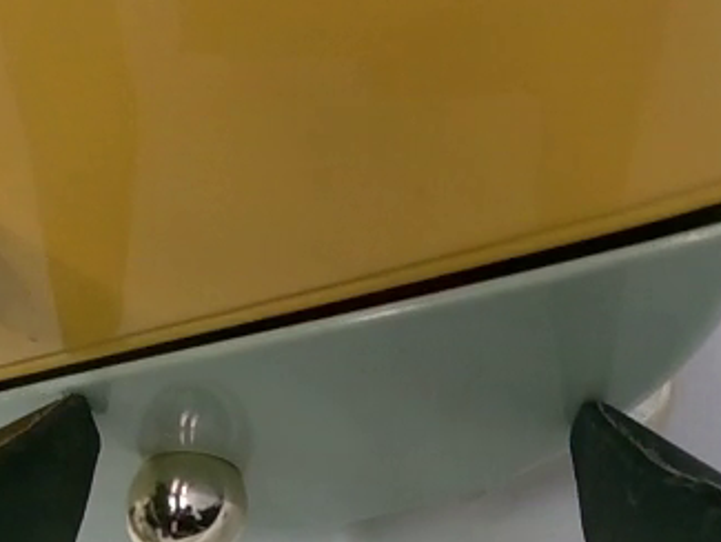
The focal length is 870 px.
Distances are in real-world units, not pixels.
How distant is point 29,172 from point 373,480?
0.086 m

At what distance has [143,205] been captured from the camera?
10.6cm

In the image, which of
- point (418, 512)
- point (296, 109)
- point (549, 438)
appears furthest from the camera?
point (418, 512)

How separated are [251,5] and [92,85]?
21 mm

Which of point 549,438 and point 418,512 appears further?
point 418,512

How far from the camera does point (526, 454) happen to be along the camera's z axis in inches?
6.02

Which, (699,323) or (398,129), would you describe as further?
(699,323)

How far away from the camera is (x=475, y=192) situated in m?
0.100

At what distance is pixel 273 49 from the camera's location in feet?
0.299

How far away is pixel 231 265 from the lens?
0.111 meters

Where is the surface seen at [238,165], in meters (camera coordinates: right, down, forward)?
(-0.014, -0.012, 0.101)

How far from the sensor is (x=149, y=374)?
12.8cm

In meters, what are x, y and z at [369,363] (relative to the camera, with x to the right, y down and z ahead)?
(0.001, 0.013, 0.125)

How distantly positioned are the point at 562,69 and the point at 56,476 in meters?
0.093

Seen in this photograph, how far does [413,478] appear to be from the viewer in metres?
0.160

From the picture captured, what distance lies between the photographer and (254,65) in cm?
9.2

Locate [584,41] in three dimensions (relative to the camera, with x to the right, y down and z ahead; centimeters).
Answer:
(2.2, -2.3, 8.7)

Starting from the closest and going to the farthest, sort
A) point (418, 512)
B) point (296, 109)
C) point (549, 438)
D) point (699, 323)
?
point (296, 109)
point (699, 323)
point (549, 438)
point (418, 512)

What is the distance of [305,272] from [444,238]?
1.8 centimetres

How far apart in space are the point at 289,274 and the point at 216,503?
0.055 m

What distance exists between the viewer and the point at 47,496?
5.00 inches

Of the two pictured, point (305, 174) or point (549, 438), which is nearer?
point (305, 174)

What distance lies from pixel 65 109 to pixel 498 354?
0.214ft
